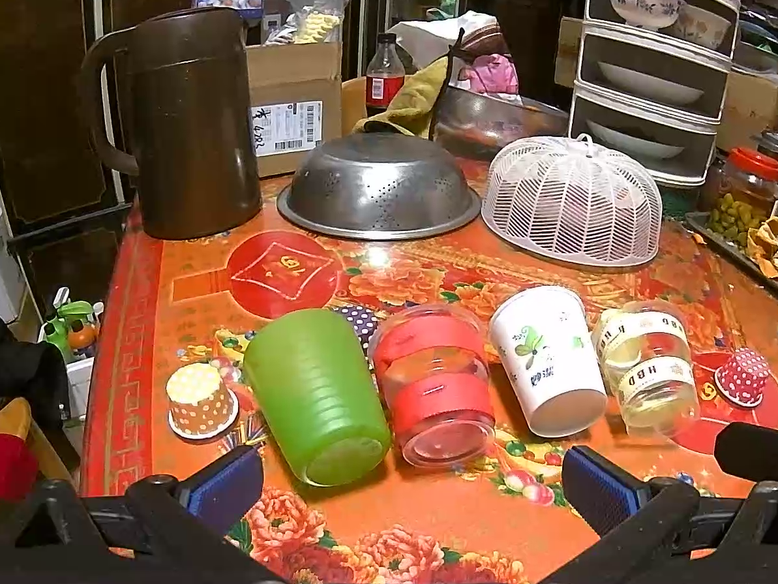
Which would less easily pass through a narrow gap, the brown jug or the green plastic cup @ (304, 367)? the brown jug
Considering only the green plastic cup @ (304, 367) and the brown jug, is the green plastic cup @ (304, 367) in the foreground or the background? the foreground
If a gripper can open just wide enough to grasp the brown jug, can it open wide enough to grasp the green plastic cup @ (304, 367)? yes
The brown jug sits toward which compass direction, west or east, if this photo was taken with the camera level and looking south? east
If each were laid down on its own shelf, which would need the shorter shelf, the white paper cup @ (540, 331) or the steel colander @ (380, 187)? the white paper cup
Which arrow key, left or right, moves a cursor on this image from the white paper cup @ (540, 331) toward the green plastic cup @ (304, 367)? left
